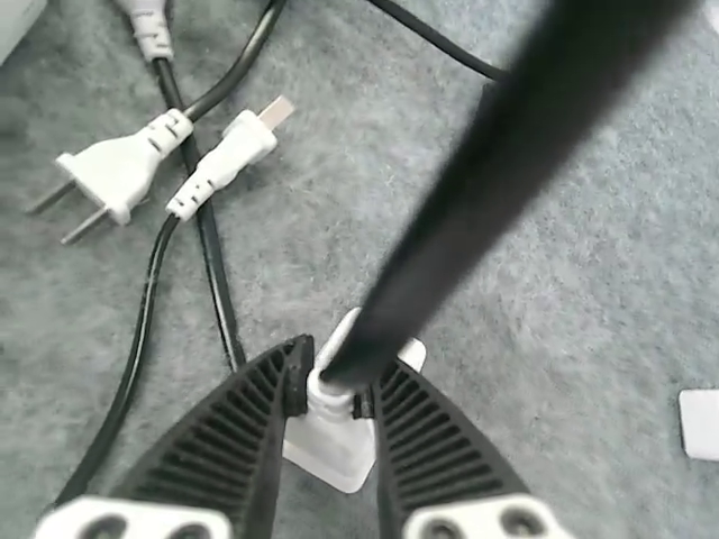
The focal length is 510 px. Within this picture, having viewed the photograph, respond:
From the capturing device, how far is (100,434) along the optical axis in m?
0.135

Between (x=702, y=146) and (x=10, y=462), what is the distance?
33.9 centimetres

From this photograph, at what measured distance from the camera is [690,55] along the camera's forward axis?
0.302m

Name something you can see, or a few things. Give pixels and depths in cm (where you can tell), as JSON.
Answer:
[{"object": "white connector", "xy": [338, 444]}, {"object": "white plug", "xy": [118, 168], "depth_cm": 14.5}, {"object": "glossy black cord", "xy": [506, 157]}]

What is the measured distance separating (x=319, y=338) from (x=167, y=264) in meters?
0.053

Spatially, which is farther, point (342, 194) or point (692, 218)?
point (692, 218)

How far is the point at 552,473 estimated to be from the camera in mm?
192

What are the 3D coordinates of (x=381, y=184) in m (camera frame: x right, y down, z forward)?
(0.004, -0.032, 0.191)

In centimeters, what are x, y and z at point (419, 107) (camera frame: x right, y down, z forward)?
(2.0, -6.7, 20.8)

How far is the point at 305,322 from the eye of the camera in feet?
0.547

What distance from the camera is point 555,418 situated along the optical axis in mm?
198

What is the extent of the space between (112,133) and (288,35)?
75 millimetres

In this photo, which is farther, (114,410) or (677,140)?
(677,140)

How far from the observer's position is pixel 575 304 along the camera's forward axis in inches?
8.54

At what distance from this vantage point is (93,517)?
0.070 m

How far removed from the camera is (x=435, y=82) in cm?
21.4

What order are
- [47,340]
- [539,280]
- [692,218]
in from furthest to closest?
[692,218]
[539,280]
[47,340]

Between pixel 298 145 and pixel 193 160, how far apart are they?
0.037 m
